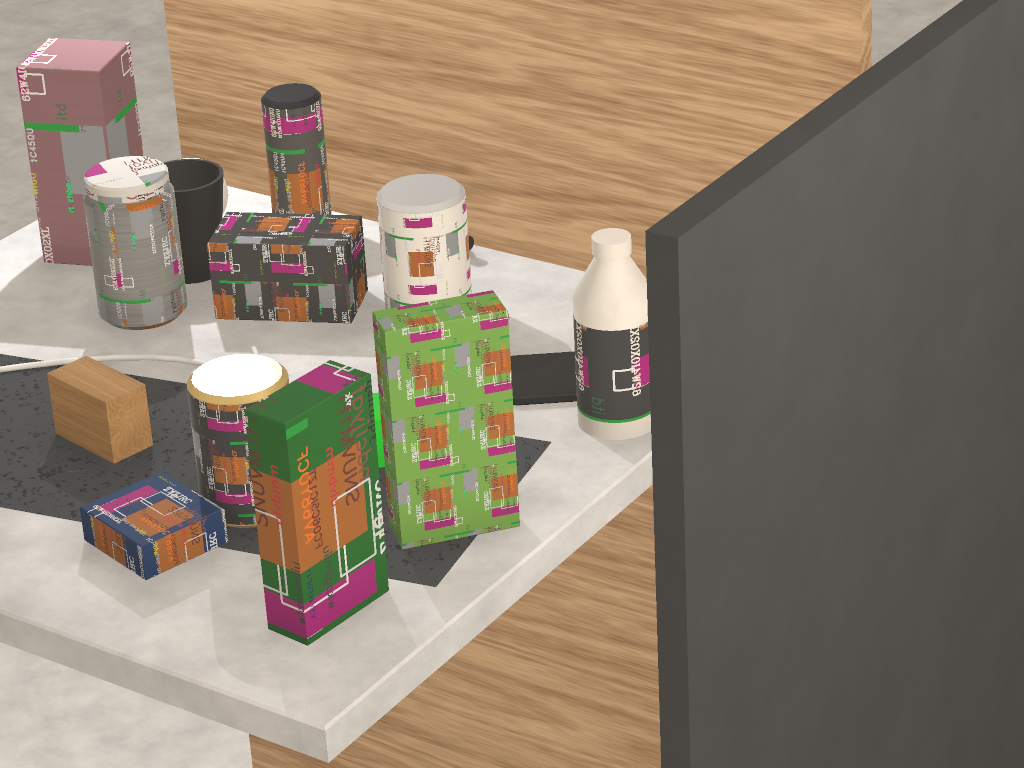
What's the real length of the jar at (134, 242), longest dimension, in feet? 0.5 feet
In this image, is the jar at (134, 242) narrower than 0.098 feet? No
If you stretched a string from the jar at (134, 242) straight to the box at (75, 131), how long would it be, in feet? 0.5 feet
